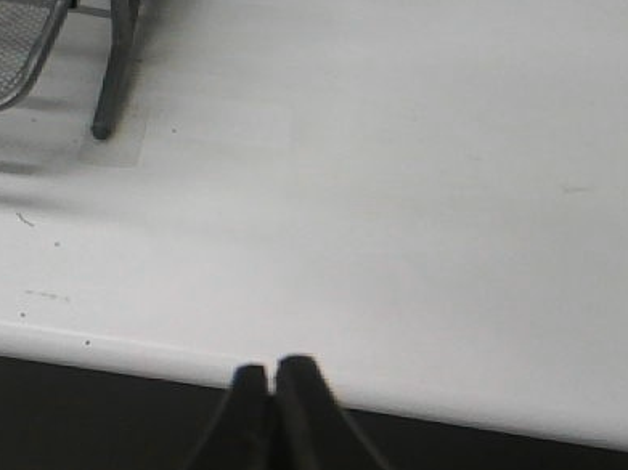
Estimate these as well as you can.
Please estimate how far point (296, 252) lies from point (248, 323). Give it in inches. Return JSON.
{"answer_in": 1.7}
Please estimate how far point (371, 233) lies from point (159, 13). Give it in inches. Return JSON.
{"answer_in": 7.2}
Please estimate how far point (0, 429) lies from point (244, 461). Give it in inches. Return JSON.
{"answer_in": 42.2}
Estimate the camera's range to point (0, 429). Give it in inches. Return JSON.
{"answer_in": 41.2}
